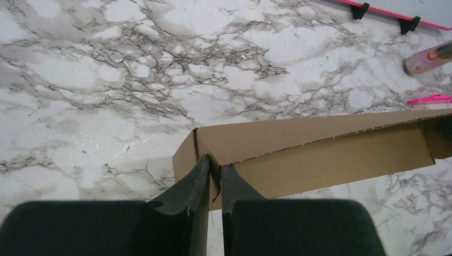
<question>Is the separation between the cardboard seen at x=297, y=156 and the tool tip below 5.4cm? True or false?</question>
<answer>false</answer>
